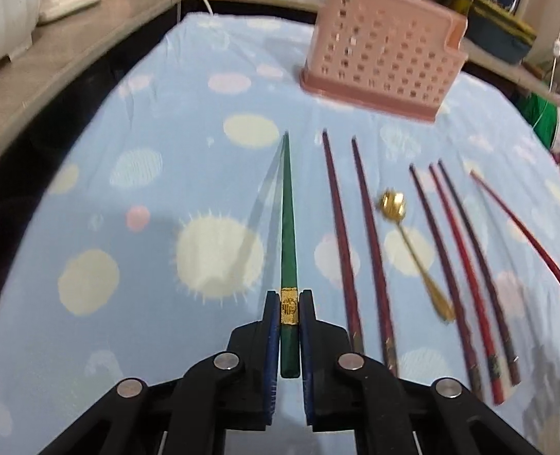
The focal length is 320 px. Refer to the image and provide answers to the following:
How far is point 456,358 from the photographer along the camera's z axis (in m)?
0.186

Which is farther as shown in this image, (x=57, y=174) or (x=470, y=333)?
(x=57, y=174)

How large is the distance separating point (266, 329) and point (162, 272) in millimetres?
120

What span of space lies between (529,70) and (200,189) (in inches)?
44.36

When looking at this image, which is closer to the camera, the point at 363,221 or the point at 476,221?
the point at 363,221

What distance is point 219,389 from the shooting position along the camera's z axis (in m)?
0.071

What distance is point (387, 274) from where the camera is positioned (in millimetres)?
220

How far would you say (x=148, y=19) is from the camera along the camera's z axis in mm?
389

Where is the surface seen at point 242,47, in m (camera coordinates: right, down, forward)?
(-0.054, -0.254, 0.394)

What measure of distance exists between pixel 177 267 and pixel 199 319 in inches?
1.51

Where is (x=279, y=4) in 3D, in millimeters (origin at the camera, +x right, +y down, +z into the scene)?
(-5, -495, 577)

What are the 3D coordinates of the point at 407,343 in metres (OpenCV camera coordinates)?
(0.085, 0.078, 0.191)

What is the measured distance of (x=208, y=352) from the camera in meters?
0.171

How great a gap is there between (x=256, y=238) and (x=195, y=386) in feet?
0.509

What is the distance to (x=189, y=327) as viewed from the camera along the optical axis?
0.177 metres

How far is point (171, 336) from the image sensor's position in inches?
6.77

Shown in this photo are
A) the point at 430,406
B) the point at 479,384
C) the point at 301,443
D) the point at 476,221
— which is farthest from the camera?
the point at 476,221

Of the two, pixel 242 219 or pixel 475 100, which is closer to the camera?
pixel 242 219

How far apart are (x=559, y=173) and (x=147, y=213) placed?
0.611 metres

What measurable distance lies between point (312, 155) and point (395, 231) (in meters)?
0.101

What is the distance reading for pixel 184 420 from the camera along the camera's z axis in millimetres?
58

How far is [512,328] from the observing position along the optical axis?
20.5 cm

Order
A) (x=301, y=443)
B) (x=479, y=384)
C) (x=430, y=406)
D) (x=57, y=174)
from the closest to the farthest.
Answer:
(x=430, y=406), (x=301, y=443), (x=479, y=384), (x=57, y=174)
